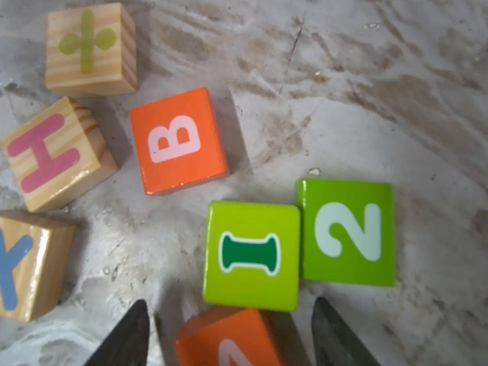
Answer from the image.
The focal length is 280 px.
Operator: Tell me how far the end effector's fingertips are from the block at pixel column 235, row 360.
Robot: ~13 mm
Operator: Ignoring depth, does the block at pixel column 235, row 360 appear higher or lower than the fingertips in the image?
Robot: lower
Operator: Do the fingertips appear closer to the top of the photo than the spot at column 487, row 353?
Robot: yes
